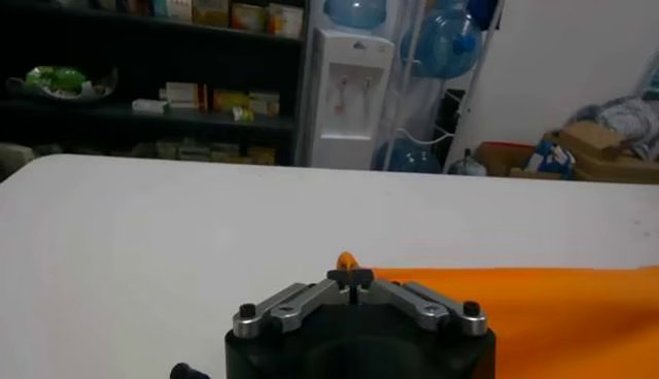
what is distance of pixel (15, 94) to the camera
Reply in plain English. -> In this image, the depth of pixel (15, 94) is roughly 136.3 centimeters.
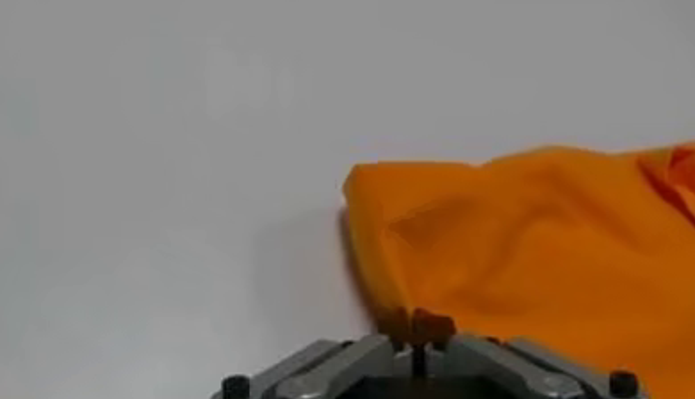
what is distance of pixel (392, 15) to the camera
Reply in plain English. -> In this image, the depth of pixel (392, 15) is roughly 37.7 centimeters.
